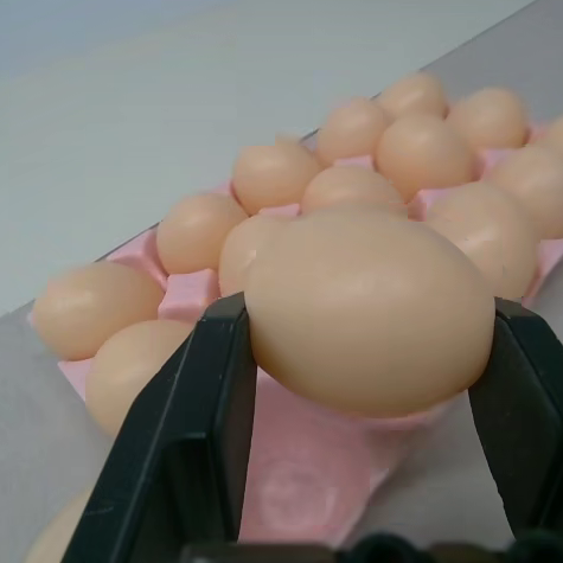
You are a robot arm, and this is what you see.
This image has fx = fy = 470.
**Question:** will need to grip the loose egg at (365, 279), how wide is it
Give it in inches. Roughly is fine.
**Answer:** 2 inches

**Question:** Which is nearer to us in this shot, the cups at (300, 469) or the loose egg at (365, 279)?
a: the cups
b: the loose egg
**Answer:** b

